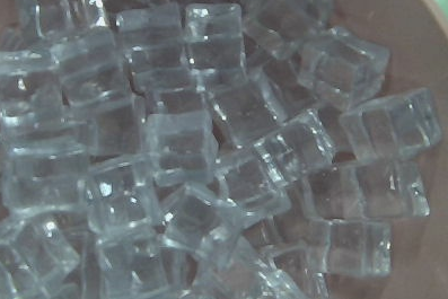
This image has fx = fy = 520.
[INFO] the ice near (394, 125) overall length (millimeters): 30
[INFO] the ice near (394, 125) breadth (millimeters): 21
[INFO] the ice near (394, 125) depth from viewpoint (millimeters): 177
